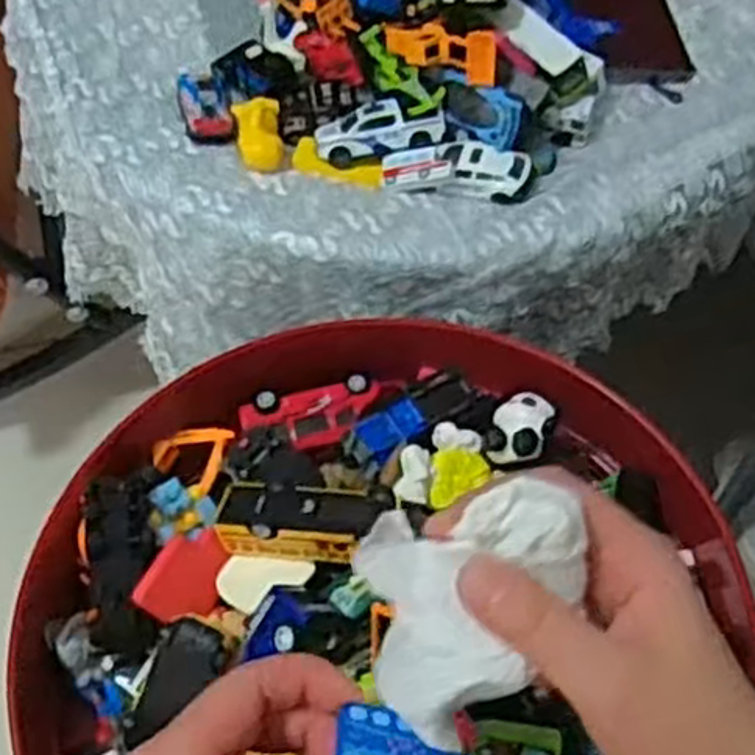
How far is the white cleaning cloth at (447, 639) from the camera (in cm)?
34.2
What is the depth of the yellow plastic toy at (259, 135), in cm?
64.8
